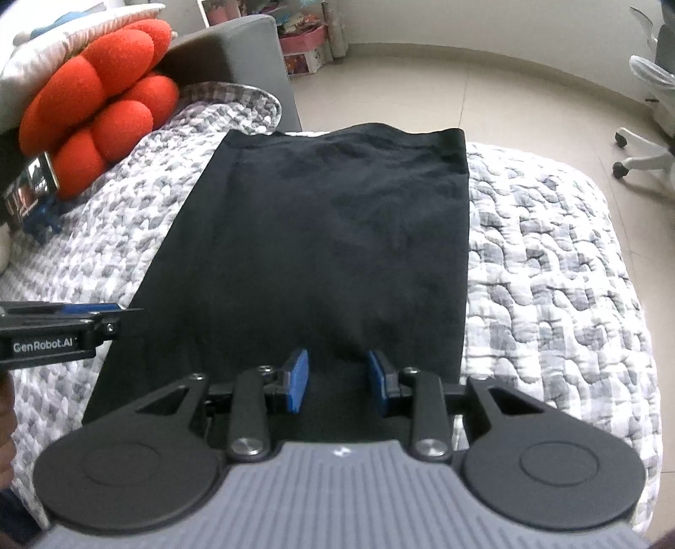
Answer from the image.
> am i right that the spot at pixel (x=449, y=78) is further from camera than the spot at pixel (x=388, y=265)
yes
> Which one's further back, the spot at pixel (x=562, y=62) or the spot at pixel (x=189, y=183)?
the spot at pixel (x=562, y=62)
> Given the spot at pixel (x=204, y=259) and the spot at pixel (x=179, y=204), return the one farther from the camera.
the spot at pixel (x=179, y=204)
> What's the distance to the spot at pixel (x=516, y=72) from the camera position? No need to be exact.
1.31 m
